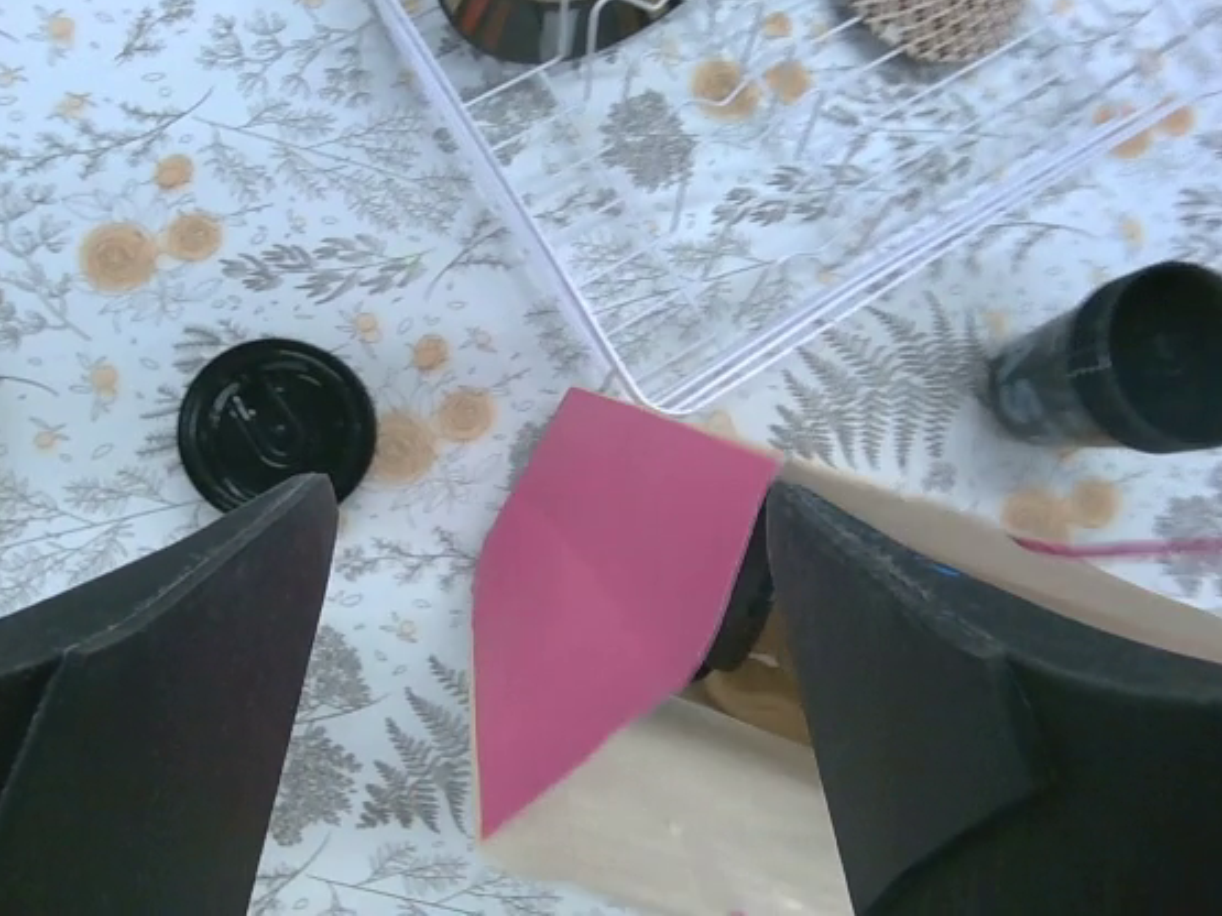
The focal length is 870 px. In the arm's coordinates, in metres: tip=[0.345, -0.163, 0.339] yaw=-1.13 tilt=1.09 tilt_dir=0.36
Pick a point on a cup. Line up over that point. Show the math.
Cup: at (1157, 366)
Spot straight below the gripper: (460, 552)
Gap right in the image: about 0.360 m
Gap up in the image: about 0.098 m
Image right, in the arm's axes = (cos(yaw), sin(yaw)) = (cos(-1.13), sin(-1.13)) = (0.427, -0.904)
Image up, in the arm's axes = (-sin(yaw), cos(yaw)) = (0.904, 0.427)
Move = gap right * image right + gap up * image up = 0.360 * (0.427, -0.904) + 0.098 * (0.904, 0.427) = (0.242, -0.284) m
New position = tip + move = (0.345, -0.163) + (0.242, -0.284) = (0.587, -0.447) m
Length of the move = sqrt(0.242^2 + (-0.284)^2) = 0.373 m
Lined up already (within 0.02 m)? 0.373 >= 0.02, so no
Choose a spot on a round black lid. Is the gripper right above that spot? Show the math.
Round black lid: at (276, 410)
Spot straight below the gripper: (460, 552)
Gap right in the image: about -0.093 m
Gap up in the image: about 0.066 m
Image right, in the arm's axes = (cos(yaw), sin(yaw)) = (cos(-1.13), sin(-1.13)) = (0.427, -0.904)
Image up, in the arm's axes = (-sin(yaw), cos(yaw)) = (0.904, 0.427)
Move = gap right * image right + gap up * image up = -0.093 * (0.427, -0.904) + 0.066 * (0.904, 0.427) = (0.020, 0.112) m
New position = tip + move = (0.345, -0.163) + (0.020, 0.112) = (0.365, -0.051) m
Length of the move = sqrt(0.020^2 + 0.112^2) = 0.114 m
Lined up (within 0.02 m)? 0.114 >= 0.02, so no
